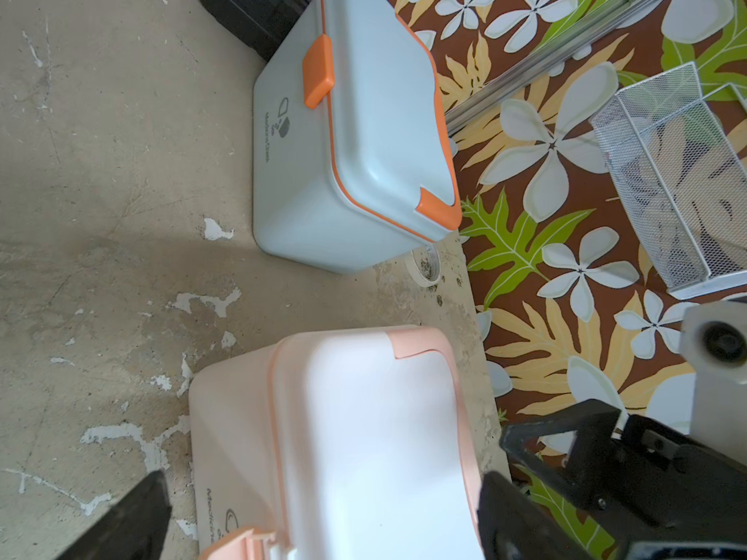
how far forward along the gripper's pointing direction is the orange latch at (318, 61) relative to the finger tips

26.4 cm forward.

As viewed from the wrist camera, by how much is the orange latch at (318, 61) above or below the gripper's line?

Just 12.5 cm up.

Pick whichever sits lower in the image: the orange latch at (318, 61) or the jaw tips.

In the image, the jaw tips appear lower than the orange latch at (318, 61).

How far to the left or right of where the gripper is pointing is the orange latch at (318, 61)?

From here, 0.5 cm left.

